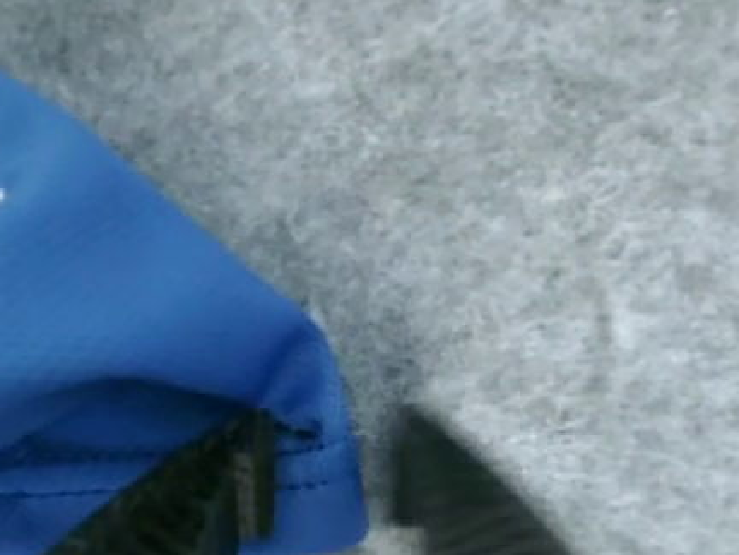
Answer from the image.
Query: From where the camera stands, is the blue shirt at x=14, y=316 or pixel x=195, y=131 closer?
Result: blue shirt at x=14, y=316
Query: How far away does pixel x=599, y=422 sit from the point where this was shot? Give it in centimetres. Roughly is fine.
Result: 13
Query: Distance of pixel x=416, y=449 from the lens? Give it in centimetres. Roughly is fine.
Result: 11
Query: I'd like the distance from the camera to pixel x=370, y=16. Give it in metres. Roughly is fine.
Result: 0.13
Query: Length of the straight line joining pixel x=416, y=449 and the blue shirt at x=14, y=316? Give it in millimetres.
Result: 58
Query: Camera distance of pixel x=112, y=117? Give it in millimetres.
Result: 135
